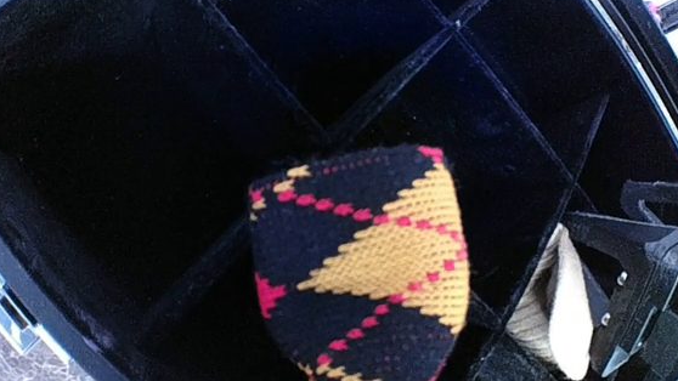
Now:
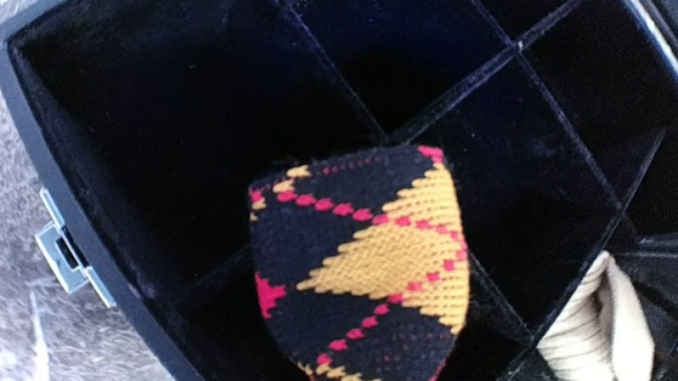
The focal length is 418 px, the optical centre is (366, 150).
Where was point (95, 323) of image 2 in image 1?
[18, 371]
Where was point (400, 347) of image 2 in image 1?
on the gripper
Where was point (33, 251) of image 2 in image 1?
out of view
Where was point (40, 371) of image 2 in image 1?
out of view
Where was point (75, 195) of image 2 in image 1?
on the gripper
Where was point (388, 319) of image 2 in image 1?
on the gripper
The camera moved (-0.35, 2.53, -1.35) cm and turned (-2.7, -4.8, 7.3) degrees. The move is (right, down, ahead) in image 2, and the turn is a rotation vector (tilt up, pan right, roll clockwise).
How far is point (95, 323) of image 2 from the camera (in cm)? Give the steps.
Same point in image 1: (18, 371)
Lens distortion: too large to triangulate
Depth ≈ 12.9 cm
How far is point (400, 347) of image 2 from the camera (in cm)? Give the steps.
Same point in image 1: it moves with the camera, so can't triangulate
Depth ≈ 5.7 cm
